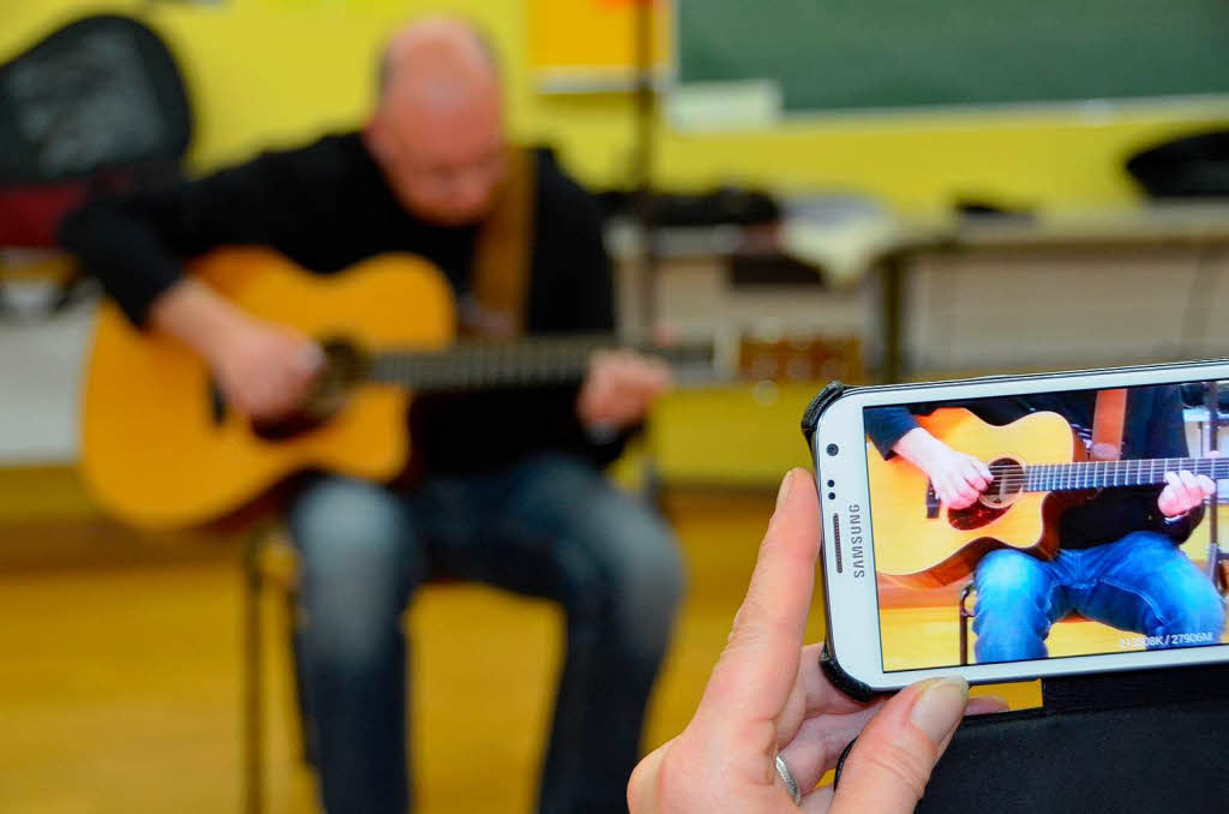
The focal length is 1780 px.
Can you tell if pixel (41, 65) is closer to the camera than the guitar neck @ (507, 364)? No
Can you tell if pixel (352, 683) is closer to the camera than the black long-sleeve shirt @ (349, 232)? Yes
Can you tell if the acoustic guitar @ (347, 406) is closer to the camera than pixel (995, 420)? No
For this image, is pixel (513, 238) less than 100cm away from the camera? No
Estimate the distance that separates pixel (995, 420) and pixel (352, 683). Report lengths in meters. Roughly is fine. ~1.00m
